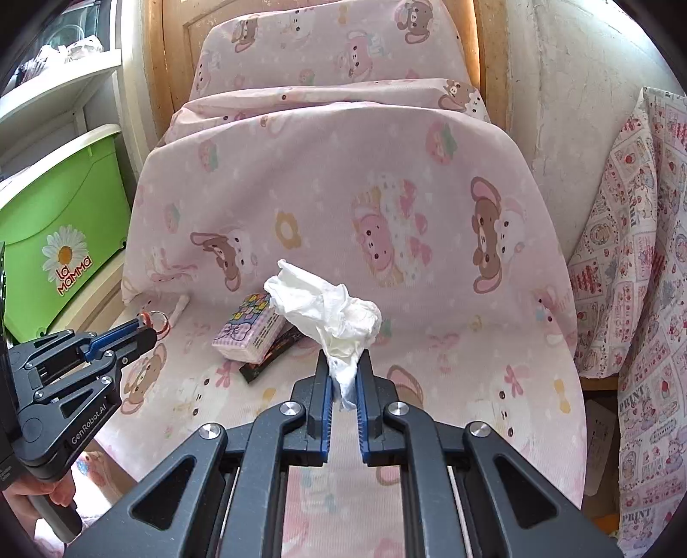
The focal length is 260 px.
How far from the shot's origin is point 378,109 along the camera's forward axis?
0.15 m

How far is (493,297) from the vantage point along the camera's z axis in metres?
0.21

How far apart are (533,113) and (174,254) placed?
459mm

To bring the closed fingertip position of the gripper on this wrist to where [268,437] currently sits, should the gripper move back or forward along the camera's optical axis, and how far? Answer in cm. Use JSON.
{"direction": "back", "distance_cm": 6.5}

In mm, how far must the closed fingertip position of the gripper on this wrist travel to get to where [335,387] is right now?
28

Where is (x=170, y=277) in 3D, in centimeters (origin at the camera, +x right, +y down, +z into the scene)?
(-22.0, -1.5, 28.3)

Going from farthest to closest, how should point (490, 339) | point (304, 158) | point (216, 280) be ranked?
1. point (216, 280)
2. point (490, 339)
3. point (304, 158)

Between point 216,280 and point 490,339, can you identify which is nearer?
point 490,339

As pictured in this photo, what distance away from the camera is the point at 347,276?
9.42 inches

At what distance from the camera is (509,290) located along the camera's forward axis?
212 mm

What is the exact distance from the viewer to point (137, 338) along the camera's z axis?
0.474 feet

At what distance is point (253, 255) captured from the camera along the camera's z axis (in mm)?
251

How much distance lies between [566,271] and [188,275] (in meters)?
0.43

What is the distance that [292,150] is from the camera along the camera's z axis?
17.5cm

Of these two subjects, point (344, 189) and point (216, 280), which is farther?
point (216, 280)

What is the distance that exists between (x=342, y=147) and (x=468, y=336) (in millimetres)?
197

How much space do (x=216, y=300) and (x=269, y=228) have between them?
13.7 centimetres

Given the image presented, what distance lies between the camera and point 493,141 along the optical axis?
15.2 centimetres

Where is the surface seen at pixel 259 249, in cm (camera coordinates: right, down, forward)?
(-8.1, -3.9, 24.4)

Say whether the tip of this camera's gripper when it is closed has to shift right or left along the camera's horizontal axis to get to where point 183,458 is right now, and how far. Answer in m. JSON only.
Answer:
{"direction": "left", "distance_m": 0.045}

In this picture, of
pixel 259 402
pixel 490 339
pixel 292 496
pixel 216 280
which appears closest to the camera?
pixel 292 496

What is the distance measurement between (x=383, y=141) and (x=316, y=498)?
0.830 feet

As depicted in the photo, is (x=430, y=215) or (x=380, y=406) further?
(x=430, y=215)

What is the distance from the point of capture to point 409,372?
0.21m

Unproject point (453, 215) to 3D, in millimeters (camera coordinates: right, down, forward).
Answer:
(82, -56, 181)

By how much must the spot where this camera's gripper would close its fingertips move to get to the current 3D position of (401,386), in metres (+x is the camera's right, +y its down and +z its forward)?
(0.047, 0.043, 0.074)

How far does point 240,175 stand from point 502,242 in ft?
0.76
